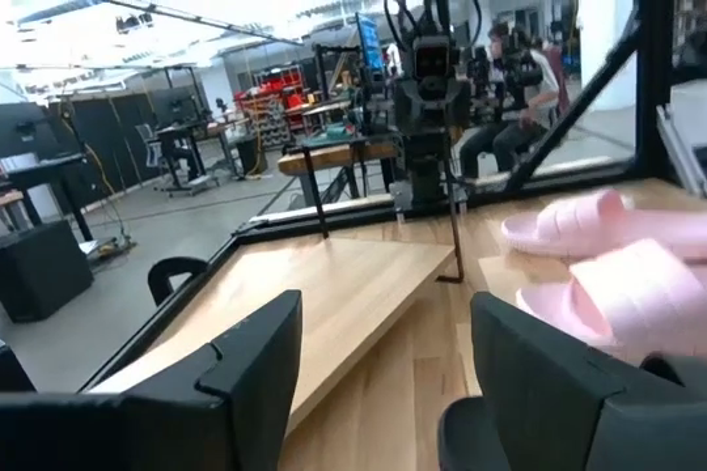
How far is it from the fingertips to the pink slides at (626, 263)? (in centimeters) Digits only.

31.7

